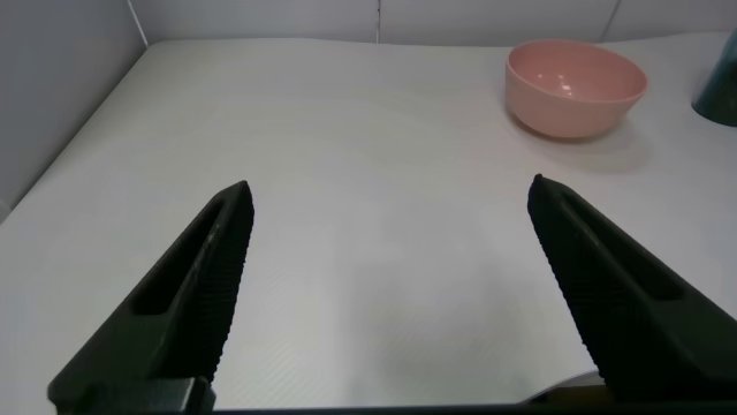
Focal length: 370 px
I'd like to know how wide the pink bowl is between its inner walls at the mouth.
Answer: 5 inches.
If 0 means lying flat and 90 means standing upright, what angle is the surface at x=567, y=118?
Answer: 70°.
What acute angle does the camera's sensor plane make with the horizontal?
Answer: 44°.
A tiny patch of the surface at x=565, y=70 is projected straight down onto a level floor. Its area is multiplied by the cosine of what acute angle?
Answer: 76°.
